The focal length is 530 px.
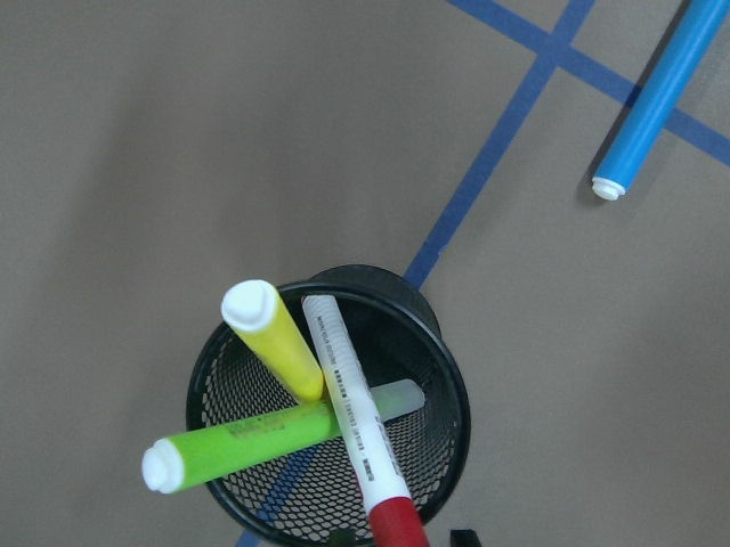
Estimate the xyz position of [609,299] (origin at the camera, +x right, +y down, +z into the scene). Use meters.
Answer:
(0.114, 0.011, 0.248)

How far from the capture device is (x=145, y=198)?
0.859 feet

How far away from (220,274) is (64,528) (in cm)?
16.8

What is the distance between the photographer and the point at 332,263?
0.257 m

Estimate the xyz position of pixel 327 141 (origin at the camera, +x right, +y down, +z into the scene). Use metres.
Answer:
(-0.018, -0.063, 0.251)

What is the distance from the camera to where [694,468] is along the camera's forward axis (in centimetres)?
25.3

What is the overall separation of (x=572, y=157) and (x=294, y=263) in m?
0.139

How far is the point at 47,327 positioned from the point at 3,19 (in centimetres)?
15.4

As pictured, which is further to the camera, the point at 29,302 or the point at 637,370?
the point at 29,302

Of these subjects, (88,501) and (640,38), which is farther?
(88,501)

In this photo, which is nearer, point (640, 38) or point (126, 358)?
point (640, 38)

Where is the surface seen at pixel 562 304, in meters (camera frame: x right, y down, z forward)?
(0.093, 0.014, 0.250)

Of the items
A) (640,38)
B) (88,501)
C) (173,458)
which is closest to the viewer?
(173,458)

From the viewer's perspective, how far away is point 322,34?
24.5 cm

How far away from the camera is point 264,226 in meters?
0.258

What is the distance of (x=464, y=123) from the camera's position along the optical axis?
0.244 meters

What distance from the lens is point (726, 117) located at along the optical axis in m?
0.234

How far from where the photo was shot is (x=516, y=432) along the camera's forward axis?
25.9 cm

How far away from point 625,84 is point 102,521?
342 mm

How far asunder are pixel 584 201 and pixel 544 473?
0.437ft

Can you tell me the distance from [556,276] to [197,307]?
0.175 metres

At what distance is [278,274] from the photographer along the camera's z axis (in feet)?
0.853

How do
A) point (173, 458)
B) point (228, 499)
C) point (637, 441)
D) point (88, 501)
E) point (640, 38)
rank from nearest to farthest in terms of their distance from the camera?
point (173, 458)
point (228, 499)
point (640, 38)
point (637, 441)
point (88, 501)
